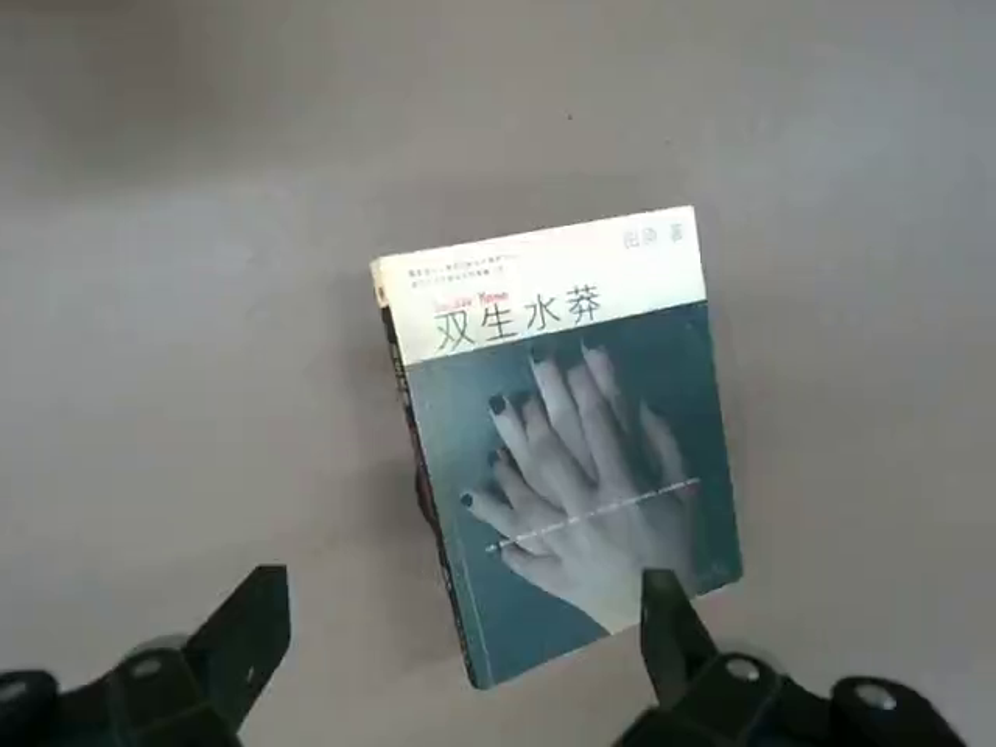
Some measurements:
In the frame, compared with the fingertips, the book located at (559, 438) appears higher.
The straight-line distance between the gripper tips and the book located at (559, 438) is 16 centimeters.
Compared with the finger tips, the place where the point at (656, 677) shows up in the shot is lower.
